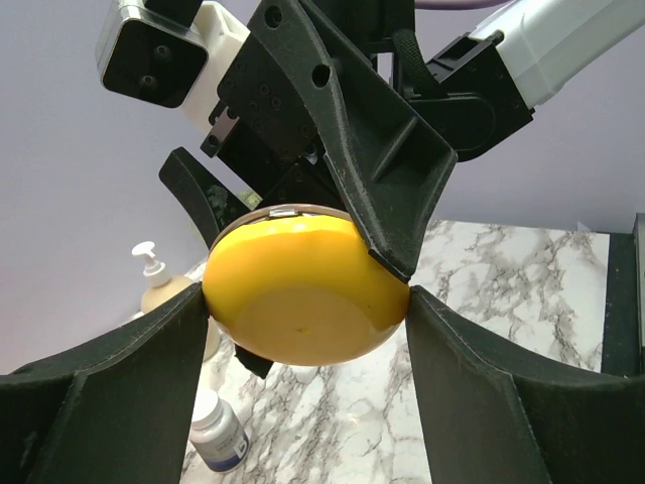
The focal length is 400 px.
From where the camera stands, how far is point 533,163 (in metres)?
0.666

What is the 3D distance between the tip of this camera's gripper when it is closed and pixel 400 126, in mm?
78

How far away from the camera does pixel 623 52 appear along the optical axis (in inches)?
20.93

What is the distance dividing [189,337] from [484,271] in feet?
1.858

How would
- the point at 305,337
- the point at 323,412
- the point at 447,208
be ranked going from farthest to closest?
the point at 447,208 → the point at 323,412 → the point at 305,337

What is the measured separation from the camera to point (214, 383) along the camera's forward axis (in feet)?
1.759

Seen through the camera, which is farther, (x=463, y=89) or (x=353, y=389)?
(x=353, y=389)

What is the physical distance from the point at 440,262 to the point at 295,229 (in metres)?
0.576

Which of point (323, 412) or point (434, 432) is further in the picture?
point (323, 412)

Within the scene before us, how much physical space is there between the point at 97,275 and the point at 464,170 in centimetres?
68.1

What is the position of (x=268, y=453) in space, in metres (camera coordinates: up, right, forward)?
(-0.227, -0.062, 0.432)

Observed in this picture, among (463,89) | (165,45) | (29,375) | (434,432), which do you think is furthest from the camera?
(463,89)

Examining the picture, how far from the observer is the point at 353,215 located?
4.87 inches

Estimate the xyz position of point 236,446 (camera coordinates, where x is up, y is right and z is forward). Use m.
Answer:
(-0.211, -0.094, 0.416)

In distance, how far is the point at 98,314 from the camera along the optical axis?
678mm

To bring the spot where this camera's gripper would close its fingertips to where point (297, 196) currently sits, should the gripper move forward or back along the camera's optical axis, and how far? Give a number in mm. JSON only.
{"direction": "forward", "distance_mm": 54}

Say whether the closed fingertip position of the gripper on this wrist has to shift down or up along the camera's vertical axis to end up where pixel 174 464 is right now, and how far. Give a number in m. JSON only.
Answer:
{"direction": "down", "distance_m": 0.044}

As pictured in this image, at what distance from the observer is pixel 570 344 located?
18.35 inches

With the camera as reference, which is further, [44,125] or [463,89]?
[44,125]

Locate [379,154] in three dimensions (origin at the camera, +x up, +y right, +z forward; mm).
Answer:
(34, 20, 146)

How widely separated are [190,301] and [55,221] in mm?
611

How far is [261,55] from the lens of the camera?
17.4cm

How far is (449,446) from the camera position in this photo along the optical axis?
9.6 centimetres

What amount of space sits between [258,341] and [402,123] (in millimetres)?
102

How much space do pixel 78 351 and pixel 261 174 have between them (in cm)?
14.6

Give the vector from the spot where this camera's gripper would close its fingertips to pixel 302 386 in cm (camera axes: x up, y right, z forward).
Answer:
(-15.9, -2.2, 35.1)

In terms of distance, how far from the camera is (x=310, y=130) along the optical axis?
0.184 meters
